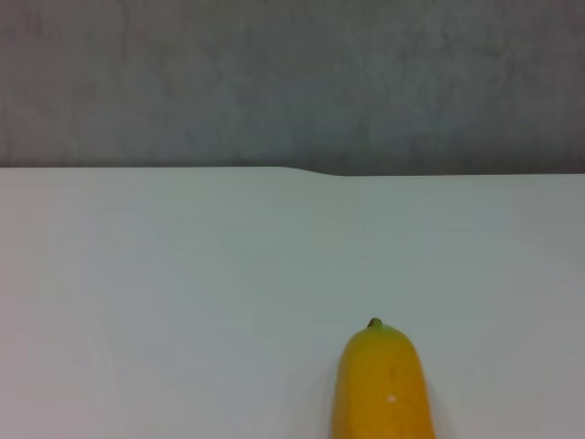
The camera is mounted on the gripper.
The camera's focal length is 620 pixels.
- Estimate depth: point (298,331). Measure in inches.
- 12.9 in
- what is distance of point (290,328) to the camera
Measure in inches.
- 12.9 in
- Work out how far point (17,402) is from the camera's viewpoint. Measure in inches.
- 10.7 in
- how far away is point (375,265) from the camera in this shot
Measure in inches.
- 15.4 in
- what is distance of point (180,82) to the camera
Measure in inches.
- 18.7 in
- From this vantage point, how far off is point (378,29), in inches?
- 19.4 in
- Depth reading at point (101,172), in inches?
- 19.2 in
